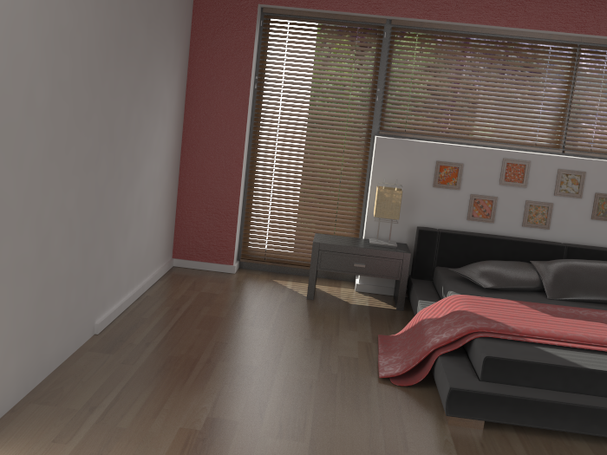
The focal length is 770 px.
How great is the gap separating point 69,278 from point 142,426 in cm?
94

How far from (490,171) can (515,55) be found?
0.93m

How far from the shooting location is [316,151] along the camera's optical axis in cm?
614

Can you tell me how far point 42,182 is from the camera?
129 inches

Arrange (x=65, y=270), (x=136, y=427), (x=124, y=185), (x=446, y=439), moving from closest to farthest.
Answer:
1. (x=136, y=427)
2. (x=446, y=439)
3. (x=65, y=270)
4. (x=124, y=185)

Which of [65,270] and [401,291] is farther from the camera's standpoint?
[401,291]

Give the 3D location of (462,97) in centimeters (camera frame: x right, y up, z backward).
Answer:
(125, 102, -606)

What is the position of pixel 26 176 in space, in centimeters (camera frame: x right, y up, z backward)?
(-113, 21, -309)

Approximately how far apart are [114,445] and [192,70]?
357 cm

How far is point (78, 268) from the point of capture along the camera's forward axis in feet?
12.7

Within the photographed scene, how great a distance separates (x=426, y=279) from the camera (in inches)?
227

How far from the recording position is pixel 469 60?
594 centimetres

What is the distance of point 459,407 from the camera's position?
3.54m

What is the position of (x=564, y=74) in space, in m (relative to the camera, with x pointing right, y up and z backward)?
(2.01, 1.18, -5.99)

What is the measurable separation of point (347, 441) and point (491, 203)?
3029 millimetres

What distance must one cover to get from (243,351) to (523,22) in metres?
3.28

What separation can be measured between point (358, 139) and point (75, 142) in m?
2.93

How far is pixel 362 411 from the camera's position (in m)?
3.64

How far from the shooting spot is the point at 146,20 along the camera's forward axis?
15.1ft

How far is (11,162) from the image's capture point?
2940mm

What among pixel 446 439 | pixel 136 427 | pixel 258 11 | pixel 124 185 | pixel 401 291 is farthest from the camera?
pixel 258 11

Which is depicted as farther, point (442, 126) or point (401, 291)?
point (442, 126)

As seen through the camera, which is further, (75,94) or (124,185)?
(124,185)
